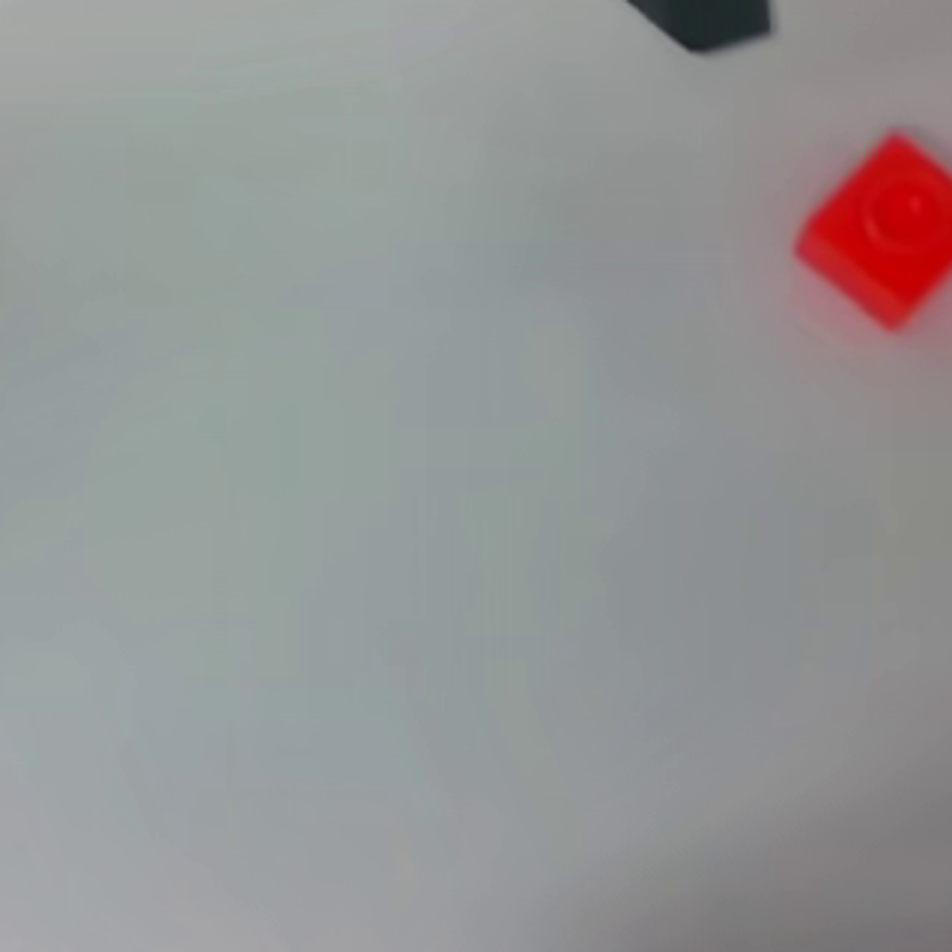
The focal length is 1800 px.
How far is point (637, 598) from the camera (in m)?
0.219
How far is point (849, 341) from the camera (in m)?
0.220
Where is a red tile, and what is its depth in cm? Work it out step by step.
Location: (890, 228)
Edges: (841, 183), (948, 279)
Size in the image = sqrt((948 - 841)**2 + (279 - 183)**2) = 144 px
True size ~ 1.7 cm
Depth = focal length * true size / size in the image = 1800 * 1.7 / 144 = 21.2 cm
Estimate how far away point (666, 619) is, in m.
0.218
